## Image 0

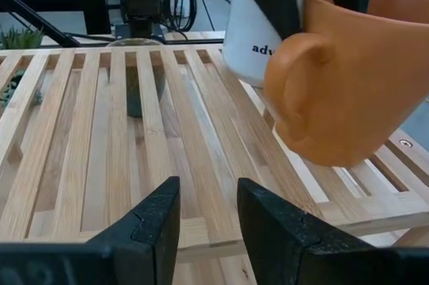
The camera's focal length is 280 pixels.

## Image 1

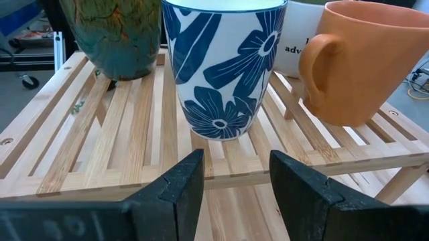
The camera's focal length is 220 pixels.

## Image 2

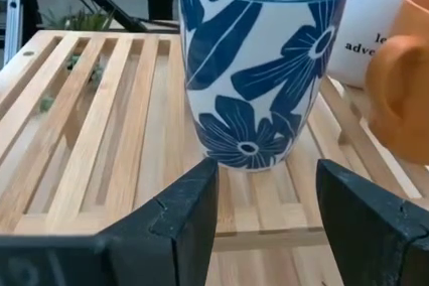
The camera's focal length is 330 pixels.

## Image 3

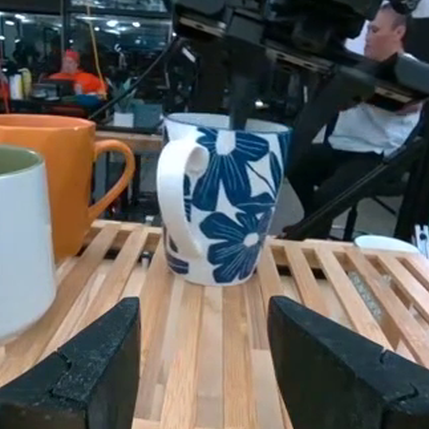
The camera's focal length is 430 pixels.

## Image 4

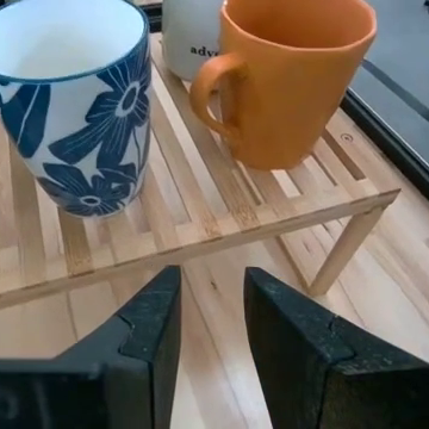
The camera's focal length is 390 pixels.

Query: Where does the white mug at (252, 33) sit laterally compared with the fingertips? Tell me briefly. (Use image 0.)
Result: Laterally, the white mug at (252, 33) lies away from the gripper tips by 5 cm right.
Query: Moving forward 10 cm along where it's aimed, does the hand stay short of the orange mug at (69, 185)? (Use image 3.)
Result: Yes
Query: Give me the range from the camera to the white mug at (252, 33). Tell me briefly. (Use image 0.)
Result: Looking through the camera, the white mug at (252, 33) is about 23 cm away.
